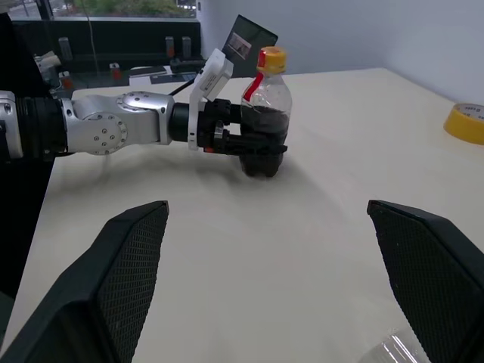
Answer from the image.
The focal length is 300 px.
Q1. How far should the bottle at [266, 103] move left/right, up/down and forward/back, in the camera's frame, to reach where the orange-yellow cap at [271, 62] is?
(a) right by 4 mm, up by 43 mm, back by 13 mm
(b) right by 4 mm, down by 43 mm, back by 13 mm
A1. (a) right by 4 mm, up by 43 mm, back by 13 mm

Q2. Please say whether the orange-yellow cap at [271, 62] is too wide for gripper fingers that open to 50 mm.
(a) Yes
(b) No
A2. (b) No

